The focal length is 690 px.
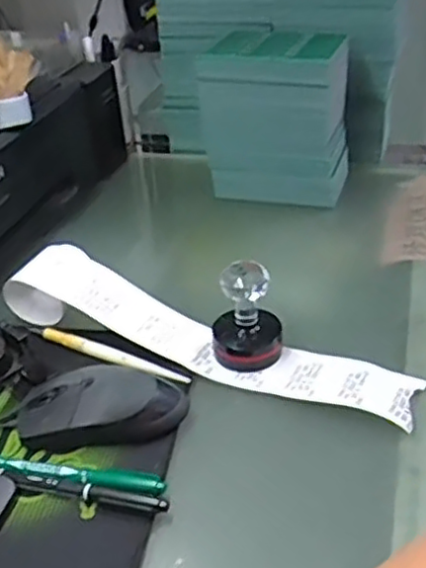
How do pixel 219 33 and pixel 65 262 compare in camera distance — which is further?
pixel 219 33

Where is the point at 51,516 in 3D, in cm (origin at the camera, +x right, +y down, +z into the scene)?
(-9.9, 14.3, 41.1)

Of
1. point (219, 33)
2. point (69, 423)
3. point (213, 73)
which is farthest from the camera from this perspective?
point (219, 33)

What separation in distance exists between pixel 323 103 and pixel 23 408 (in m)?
0.397

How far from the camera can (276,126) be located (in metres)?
0.688

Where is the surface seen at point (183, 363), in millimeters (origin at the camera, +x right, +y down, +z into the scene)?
(-23, 61, 524)

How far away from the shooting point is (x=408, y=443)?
0.446 meters

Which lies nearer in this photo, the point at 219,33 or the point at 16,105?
the point at 16,105

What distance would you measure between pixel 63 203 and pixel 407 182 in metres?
0.375

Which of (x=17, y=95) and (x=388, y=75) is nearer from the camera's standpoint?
(x=17, y=95)

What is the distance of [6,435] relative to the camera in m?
0.468

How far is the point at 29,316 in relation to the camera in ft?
1.927

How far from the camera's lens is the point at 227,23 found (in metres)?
0.785

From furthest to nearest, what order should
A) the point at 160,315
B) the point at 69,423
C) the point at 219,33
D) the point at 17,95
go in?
the point at 219,33 > the point at 17,95 > the point at 160,315 > the point at 69,423

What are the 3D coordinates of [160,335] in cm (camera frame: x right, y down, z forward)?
(-4.2, 4.2, 55.0)

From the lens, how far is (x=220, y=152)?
0.735 metres

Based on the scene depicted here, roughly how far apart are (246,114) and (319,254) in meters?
0.156

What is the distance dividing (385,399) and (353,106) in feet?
1.324

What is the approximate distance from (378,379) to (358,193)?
319mm

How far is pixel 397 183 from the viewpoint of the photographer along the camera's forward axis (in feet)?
2.535

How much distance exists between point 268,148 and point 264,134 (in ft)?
0.050

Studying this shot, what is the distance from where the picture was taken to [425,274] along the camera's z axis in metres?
0.607

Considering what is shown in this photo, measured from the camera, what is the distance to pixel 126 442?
0.455 metres
